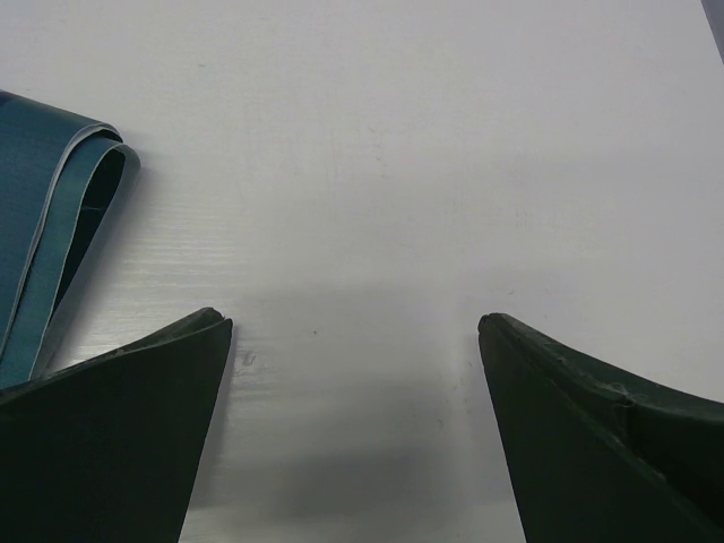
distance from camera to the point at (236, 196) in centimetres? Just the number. 17.7
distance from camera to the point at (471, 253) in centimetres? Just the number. 18.9
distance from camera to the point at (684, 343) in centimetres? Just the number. 19.5
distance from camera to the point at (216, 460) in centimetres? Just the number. 14.6
